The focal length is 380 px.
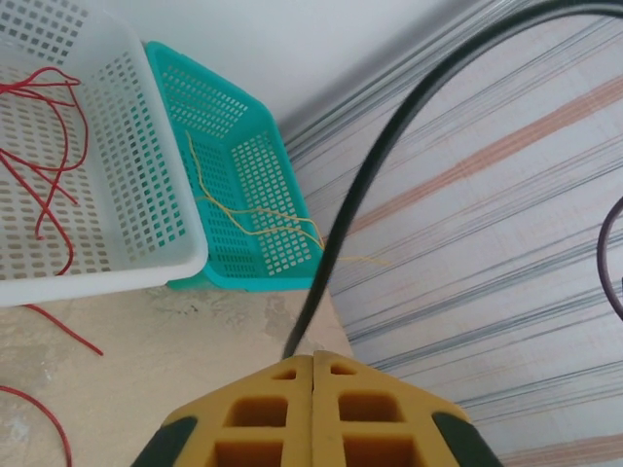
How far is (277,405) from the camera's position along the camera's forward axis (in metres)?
0.071

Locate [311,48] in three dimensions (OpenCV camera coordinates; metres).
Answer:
(0.007, -0.362, 0.747)

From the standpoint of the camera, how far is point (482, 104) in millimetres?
730

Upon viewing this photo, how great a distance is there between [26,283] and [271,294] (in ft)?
1.352

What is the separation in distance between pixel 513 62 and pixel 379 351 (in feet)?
2.066

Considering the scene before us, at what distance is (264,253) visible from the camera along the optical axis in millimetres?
641

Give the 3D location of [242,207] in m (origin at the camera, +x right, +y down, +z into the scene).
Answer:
(-0.114, -0.041, 0.667)

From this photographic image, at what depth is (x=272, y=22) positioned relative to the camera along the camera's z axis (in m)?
0.652

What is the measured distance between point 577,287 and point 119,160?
735mm

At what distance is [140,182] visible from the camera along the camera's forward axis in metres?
0.425

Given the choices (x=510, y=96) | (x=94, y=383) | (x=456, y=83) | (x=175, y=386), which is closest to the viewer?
(x=94, y=383)

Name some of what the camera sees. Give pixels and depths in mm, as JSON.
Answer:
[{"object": "white basket", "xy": [118, 175], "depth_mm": 438}, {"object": "teal basket", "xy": [264, 186], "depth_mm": 665}]

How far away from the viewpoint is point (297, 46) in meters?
0.727

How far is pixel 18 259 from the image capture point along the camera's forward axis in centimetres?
34.0

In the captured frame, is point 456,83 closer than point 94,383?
No

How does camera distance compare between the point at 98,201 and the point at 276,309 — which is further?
the point at 276,309

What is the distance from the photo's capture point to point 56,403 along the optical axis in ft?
1.060

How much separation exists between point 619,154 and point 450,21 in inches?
15.55
